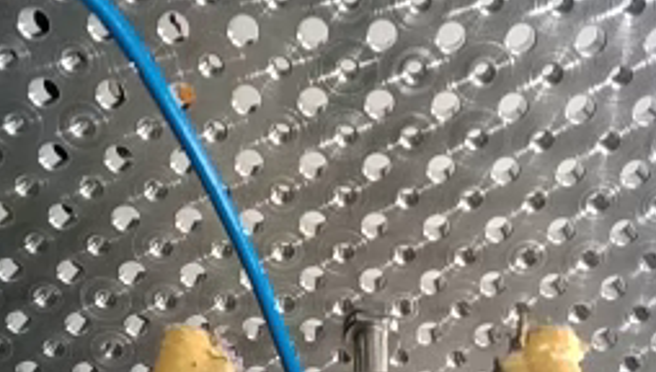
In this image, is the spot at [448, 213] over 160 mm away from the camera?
yep
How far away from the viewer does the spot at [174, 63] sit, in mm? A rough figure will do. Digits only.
233
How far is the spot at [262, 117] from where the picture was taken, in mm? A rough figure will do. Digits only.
237
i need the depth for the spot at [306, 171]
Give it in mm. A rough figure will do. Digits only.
244
